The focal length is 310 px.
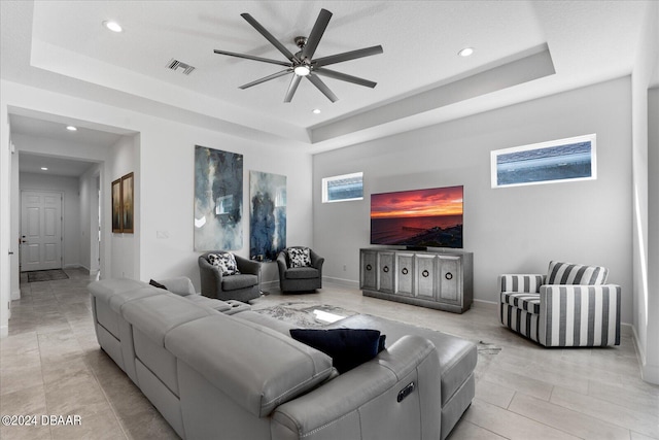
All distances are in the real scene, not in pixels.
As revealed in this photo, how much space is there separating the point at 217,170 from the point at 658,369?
5729 millimetres

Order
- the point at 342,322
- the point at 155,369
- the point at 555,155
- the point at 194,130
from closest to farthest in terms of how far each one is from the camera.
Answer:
the point at 155,369
the point at 342,322
the point at 555,155
the point at 194,130

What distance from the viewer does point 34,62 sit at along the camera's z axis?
320cm

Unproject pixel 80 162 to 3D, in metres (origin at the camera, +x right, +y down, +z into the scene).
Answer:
(-5.82, -1.35, 7.26)

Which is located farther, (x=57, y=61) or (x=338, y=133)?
(x=338, y=133)

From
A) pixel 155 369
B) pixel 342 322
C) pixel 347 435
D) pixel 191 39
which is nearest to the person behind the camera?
pixel 347 435

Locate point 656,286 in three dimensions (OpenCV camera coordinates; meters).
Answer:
(2.48, 0.51, 2.35)

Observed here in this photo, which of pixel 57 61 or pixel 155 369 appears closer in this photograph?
pixel 155 369

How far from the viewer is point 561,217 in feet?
13.0

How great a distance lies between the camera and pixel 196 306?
181 centimetres

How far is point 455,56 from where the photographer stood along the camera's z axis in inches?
141

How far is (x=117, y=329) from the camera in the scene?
2396mm

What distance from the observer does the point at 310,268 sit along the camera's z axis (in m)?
5.68

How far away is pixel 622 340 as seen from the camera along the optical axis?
3.26 meters

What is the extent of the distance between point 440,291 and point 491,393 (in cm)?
227

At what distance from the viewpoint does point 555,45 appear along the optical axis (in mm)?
2945

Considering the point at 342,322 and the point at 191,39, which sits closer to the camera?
the point at 342,322

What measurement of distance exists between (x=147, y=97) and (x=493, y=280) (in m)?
5.38

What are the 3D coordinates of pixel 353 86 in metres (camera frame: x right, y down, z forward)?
(0.34, -1.87, 4.34)

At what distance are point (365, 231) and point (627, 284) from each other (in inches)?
147

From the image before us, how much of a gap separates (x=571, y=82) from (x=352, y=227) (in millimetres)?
3959

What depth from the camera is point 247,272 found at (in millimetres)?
5117

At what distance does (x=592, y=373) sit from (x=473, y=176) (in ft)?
9.56
